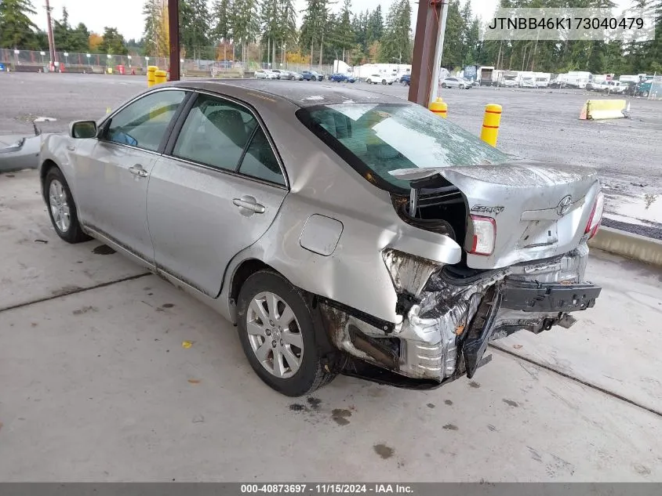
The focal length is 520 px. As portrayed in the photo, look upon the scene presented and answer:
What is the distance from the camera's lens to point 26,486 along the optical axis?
2.16m

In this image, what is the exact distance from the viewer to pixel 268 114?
285 cm

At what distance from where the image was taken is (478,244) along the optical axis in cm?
220

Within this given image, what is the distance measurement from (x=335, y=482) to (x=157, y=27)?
83.4 meters

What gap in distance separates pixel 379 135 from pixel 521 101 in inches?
1312

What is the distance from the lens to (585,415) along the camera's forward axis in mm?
2907

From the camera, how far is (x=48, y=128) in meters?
11.4

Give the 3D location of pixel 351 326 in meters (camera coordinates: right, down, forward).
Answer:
(0.09, 0.36, 2.39)

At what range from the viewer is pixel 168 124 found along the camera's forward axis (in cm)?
346

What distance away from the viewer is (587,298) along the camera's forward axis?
2673mm

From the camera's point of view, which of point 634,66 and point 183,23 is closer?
point 634,66

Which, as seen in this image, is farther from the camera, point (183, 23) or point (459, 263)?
point (183, 23)

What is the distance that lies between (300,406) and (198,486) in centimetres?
72

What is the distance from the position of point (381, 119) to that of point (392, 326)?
1.39m

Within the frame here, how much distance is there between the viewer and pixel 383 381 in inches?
99.4

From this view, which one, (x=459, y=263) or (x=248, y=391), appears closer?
(x=459, y=263)

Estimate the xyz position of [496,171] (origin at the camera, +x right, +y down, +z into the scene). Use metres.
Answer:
(0.75, -0.35, 2.35)

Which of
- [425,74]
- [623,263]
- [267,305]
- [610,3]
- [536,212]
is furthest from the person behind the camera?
[610,3]

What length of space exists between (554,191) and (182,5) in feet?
261

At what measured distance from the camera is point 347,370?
2.66 m

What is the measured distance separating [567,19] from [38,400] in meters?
18.1

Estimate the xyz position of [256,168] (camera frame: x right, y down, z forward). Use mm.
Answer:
(-413, -441, 2851)

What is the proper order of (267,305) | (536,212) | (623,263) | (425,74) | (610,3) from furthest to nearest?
(610,3) > (425,74) > (623,263) > (267,305) > (536,212)
